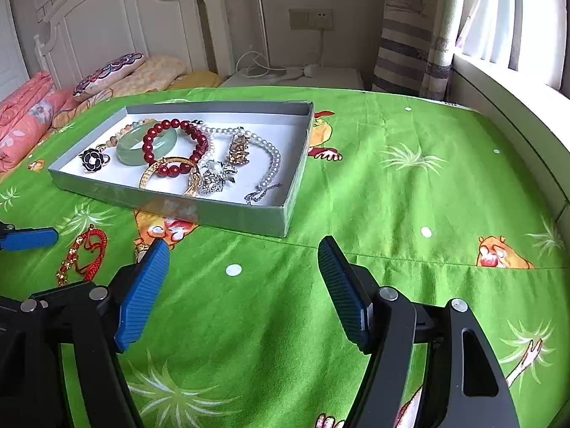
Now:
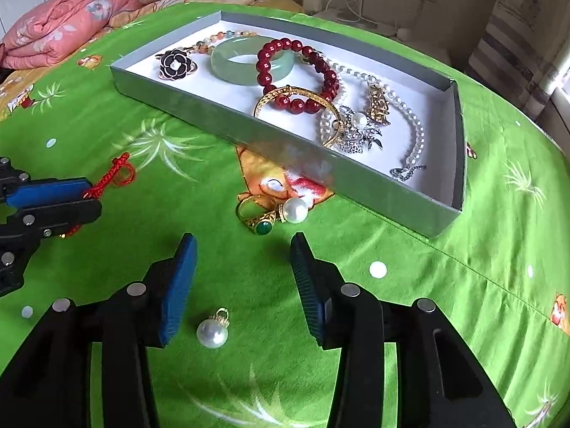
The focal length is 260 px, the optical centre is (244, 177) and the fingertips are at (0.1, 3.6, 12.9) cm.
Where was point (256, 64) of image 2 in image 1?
[142, 147]
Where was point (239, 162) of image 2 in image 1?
[135, 220]
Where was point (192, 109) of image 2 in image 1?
[105, 192]
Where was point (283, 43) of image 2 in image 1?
[163, 125]
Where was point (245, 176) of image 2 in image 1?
[139, 228]
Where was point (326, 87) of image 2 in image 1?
[196, 149]
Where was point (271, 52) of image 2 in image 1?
[153, 135]
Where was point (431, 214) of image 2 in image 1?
[278, 220]
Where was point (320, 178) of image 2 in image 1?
[189, 217]
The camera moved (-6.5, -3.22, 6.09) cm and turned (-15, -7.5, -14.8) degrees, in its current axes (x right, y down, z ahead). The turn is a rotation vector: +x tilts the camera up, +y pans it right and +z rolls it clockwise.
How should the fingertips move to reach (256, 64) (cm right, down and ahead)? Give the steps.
In image 1: (142, 147)
Lens distortion: too large to triangulate
Estimated depth: about 19.3 cm
Right of the camera: about 0.9 cm
Down from the camera: about -8.9 cm
Offset = (right, down, depth) - fingertips = (0.9, -8.9, 19.3) - (0.1, 3.6, 12.9) = (0.8, -12.5, 6.4) cm
If I closed now, would that point be between the fingertips? no
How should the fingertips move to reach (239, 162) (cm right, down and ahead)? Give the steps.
In image 1: (135, 220)
Lens distortion: too large to triangulate
Estimated depth: about 16.7 cm
Right of the camera = (x - centre x) * depth / focal length = (239 - 244) * 16.7 / 260 = -0.3 cm
Down from the camera = (y - centre y) * depth / focal length = (162 - 177) * 16.7 / 260 = -1.0 cm
Offset = (right, down, depth) - fingertips = (-0.3, -1.0, 16.7) - (0.1, 3.6, 12.9) = (-0.4, -4.6, 3.8) cm
If I closed now, would that point be between the fingertips? no
